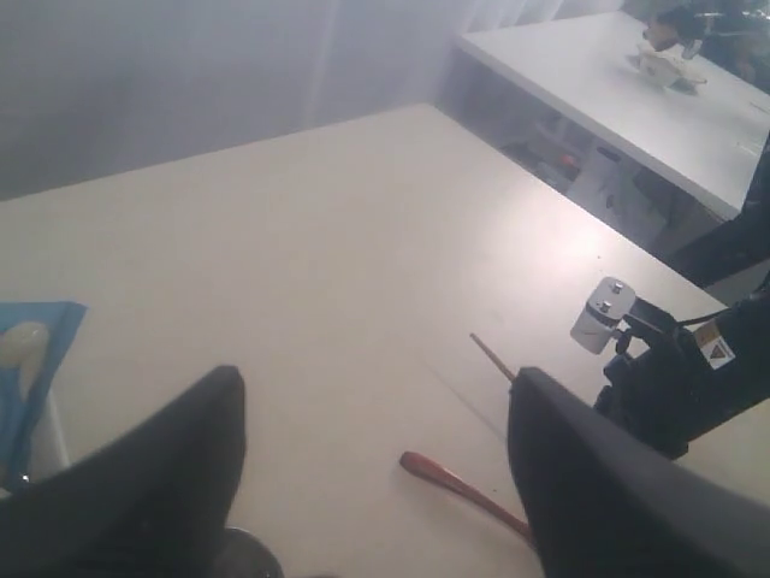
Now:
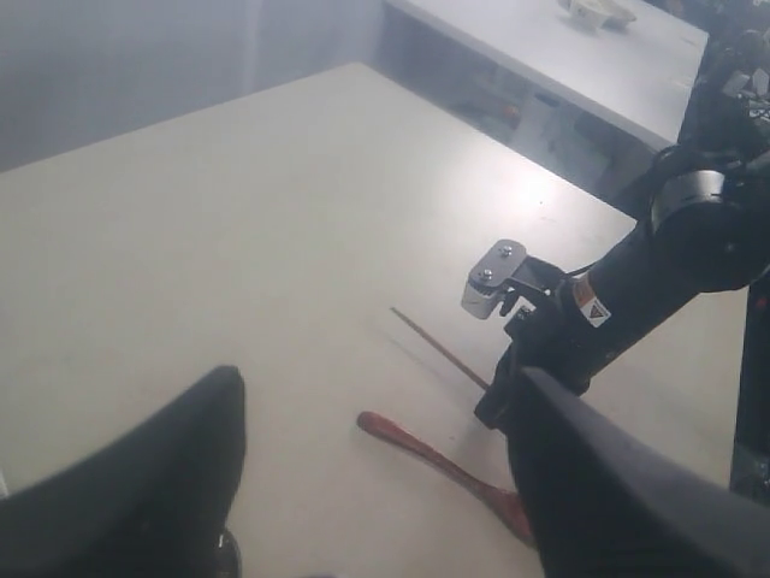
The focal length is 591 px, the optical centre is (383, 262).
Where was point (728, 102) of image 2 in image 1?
out of view
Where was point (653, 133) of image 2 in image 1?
[717, 196]
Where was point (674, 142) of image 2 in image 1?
[739, 208]
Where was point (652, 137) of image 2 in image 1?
[715, 201]
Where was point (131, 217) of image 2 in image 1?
[202, 234]
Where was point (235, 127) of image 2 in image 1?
[304, 156]
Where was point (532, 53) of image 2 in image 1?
[597, 107]
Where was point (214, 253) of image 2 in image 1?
[276, 276]
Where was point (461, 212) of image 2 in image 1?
[517, 259]
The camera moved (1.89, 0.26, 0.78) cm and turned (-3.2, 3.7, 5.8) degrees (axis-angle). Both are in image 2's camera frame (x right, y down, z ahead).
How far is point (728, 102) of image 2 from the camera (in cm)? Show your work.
Same point in image 1: out of view, so can't triangulate
Depth: about 152.4 cm
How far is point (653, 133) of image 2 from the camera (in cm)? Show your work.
Same point in image 1: (717, 196)
Lens distortion: small
With the camera's turn undone = (717, 196) rotated by (3.2, -3.7, -5.8) degrees = (661, 134)
Shift in x = 661 - 653 = 8 px, too small to triangulate
Depth: about 120.2 cm
